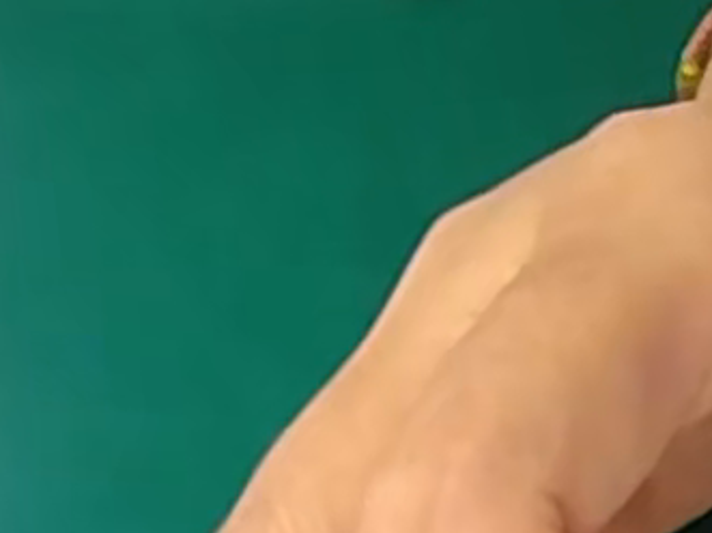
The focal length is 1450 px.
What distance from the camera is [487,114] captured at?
304 millimetres

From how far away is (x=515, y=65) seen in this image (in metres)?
0.297

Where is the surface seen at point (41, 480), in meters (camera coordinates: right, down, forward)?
(-0.072, 0.049, 0.328)

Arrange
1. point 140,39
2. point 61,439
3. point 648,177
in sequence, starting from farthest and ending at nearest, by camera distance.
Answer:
point 61,439
point 140,39
point 648,177

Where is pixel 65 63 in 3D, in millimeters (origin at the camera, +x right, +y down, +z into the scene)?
(-59, -41, 291)

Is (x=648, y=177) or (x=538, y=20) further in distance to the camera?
(x=538, y=20)

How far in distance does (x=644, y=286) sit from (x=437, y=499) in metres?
0.028

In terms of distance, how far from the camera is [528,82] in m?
0.300

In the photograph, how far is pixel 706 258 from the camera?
0.127m

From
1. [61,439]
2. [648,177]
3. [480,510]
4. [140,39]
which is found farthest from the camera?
[61,439]

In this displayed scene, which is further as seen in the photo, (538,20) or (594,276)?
(538,20)

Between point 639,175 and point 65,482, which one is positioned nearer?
point 639,175

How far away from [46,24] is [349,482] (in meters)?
0.181

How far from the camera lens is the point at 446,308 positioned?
0.143 meters

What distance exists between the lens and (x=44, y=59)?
291mm

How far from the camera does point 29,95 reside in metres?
0.296

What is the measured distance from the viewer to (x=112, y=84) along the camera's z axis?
0.294 metres

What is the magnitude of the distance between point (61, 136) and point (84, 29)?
26 mm

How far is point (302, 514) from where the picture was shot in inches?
5.06

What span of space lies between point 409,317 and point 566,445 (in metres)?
0.034

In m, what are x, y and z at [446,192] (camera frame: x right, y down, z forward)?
(0.019, -0.016, 0.313)
